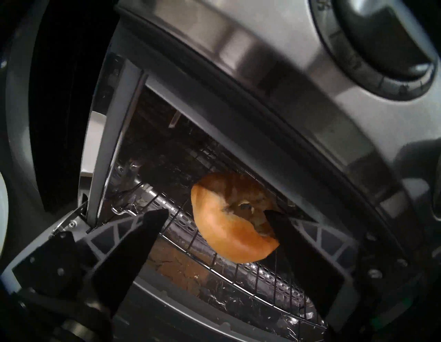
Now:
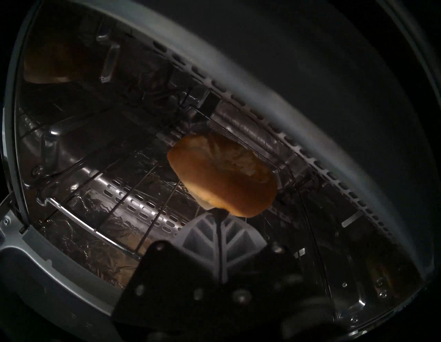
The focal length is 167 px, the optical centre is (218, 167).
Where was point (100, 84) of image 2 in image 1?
[165, 131]
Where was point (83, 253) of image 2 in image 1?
hidden
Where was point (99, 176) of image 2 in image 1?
[150, 189]
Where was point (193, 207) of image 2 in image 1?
hidden
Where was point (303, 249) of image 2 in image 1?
hidden
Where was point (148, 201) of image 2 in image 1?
[185, 210]
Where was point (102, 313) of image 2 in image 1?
[150, 295]
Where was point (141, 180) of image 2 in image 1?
[179, 193]
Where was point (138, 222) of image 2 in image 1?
[176, 227]
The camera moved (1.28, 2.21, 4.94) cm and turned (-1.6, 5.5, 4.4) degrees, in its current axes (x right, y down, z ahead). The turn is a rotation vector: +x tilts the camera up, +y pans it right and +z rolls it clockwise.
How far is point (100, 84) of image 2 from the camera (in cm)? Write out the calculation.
In image 1: (165, 131)
Lens distortion: too large to triangulate
Depth ~ 10.1 cm
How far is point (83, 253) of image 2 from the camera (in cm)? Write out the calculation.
In image 1: hidden, so can't triangulate
Depth ~ 11.9 cm
